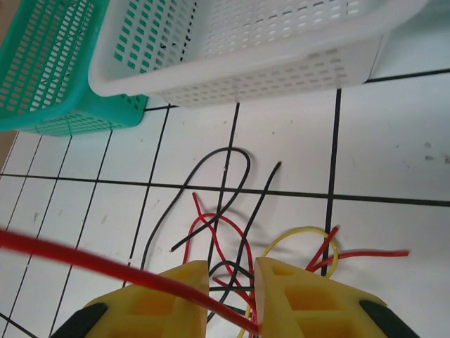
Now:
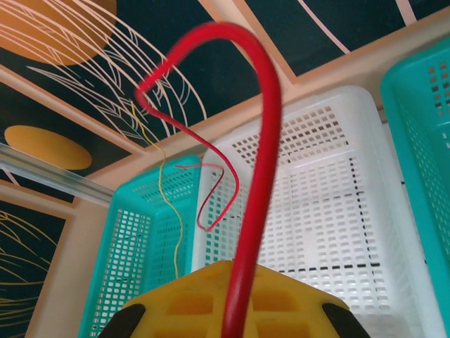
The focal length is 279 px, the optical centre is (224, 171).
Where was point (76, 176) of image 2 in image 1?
out of view
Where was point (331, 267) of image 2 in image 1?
[296, 10]
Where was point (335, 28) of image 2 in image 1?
out of view
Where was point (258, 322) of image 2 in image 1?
on the gripper
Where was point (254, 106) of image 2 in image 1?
out of view
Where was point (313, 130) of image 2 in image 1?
out of view
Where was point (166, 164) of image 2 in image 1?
out of view
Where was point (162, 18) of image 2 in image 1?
out of view
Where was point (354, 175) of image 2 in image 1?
out of view
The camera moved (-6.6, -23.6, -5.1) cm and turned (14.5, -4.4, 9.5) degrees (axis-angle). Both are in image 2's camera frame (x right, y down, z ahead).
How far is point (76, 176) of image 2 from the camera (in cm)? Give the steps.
In image 1: out of view, so can't triangulate
Estimated depth: about 73.2 cm
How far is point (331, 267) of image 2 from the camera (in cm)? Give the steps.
In image 1: (296, 10)
Lens distortion: small
Without the rotation = (296, 10) rotated by (-14.5, 4.4, -9.5) degrees = (290, 81)
Disparity in y = 81 - 267 = -186 px
Pixels from centre = 81 - 171 = -90 px
Depth = (focal length * move down - pixels from centre * move ahead) / disparity = (279 * (-23.6) - (-90) * (-5.1)) / (-186) = (-6584.4 - 459) / (-186) = -7043.4 / (-186) = 37.9 cm
